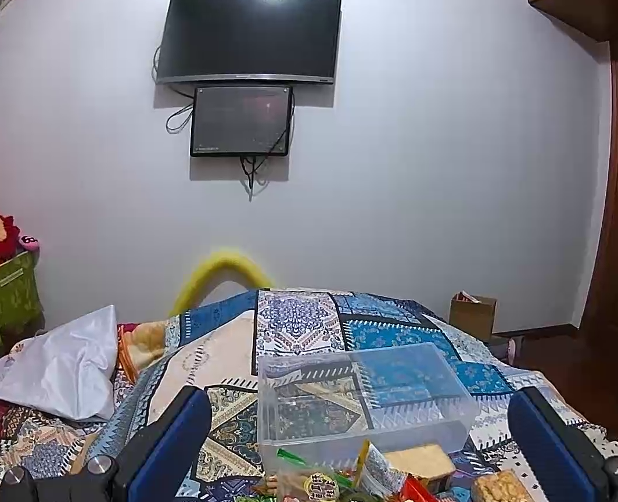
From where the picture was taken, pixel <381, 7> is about 1.32 metres away.
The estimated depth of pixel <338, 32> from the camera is 1.27 metres.
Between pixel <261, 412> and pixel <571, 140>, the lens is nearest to pixel <261, 412>.
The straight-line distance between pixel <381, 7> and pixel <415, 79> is 0.38 metres.
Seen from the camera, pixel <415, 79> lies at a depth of 1.42 metres.
